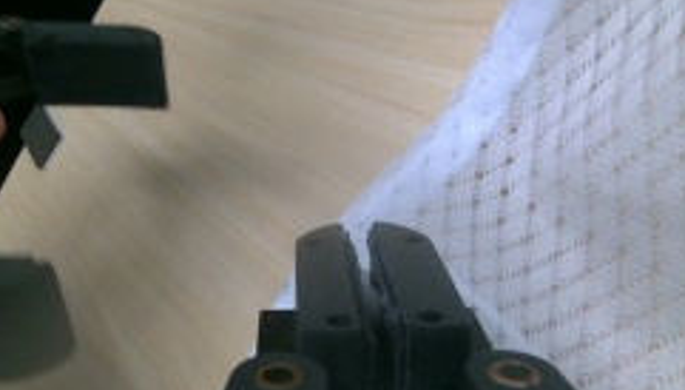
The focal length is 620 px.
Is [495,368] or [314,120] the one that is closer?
[495,368]

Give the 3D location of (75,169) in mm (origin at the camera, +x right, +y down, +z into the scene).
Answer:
(-127, -12, 286)

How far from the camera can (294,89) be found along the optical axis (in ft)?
0.681

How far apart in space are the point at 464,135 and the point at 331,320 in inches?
3.55

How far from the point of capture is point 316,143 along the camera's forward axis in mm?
191

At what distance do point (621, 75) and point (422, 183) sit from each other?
5.1 centimetres

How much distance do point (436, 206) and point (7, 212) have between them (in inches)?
10.33

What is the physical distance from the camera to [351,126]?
0.608 ft

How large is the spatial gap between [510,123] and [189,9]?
17.2cm

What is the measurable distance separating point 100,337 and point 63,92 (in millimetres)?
98

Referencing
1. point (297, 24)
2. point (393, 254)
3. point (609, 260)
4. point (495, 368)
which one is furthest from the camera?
point (297, 24)

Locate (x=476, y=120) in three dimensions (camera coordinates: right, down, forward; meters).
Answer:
(0.033, -0.018, 0.158)

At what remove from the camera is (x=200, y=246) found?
20.9 centimetres

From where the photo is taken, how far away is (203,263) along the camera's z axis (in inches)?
8.07

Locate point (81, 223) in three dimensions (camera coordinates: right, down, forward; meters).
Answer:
(-0.115, 0.012, 0.265)

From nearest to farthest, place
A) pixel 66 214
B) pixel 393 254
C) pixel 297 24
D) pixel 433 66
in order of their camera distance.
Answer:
1. pixel 393 254
2. pixel 433 66
3. pixel 297 24
4. pixel 66 214

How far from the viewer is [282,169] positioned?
0.197m

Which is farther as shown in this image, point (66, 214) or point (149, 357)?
point (66, 214)

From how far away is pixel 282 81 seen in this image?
213mm

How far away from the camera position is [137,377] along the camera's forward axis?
205 mm

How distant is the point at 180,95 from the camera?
0.251 m

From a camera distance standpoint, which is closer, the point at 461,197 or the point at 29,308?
the point at 29,308

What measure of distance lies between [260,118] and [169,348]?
8.4 cm
